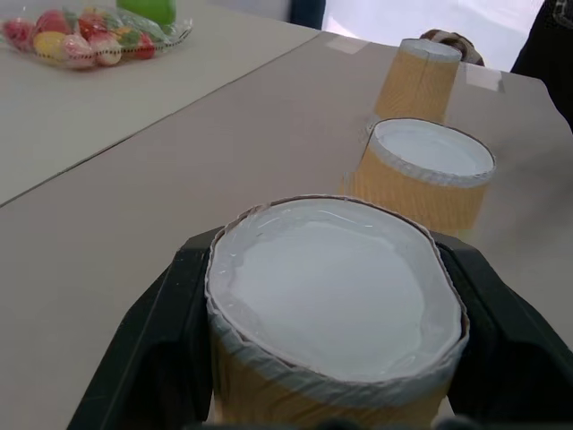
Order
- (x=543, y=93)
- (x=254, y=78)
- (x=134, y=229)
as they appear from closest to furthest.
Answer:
1. (x=134, y=229)
2. (x=254, y=78)
3. (x=543, y=93)

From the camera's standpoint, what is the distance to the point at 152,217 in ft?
0.711

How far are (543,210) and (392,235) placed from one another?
266 mm

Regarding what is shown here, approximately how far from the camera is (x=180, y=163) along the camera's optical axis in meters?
0.266

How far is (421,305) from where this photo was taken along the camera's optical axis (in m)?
0.066

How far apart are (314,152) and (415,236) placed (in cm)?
23.5

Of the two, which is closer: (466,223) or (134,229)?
(466,223)

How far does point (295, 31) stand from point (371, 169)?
0.608 metres

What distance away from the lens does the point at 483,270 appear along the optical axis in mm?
70

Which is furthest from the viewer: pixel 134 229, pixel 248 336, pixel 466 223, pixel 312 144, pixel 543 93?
pixel 543 93

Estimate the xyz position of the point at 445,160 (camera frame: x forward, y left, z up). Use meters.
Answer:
(0.142, -0.064, 0.023)

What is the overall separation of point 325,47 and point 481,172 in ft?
1.752

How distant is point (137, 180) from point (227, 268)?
0.653 ft

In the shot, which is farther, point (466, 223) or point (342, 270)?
point (466, 223)

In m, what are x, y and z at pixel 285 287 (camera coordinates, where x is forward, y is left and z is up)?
(0.068, 0.000, -0.014)

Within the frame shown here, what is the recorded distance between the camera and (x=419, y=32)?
51.31 inches

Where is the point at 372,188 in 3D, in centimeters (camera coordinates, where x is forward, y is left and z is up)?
(14.6, -3.6, 1.2)

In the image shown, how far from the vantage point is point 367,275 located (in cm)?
7.1

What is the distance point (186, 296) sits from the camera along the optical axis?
2.52 inches

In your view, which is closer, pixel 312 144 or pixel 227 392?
pixel 227 392

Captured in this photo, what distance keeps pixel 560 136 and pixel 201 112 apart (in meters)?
0.409

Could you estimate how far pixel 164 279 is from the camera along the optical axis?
69 millimetres

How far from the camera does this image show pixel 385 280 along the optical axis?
70 millimetres
